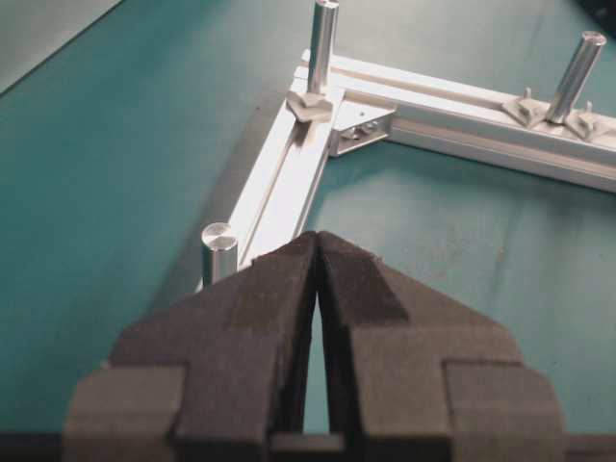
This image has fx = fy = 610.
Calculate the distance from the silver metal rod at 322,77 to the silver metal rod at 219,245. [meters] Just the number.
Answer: 0.178
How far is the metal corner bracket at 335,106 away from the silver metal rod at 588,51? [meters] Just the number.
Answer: 0.133
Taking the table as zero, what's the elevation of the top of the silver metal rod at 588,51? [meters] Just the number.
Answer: 0.089
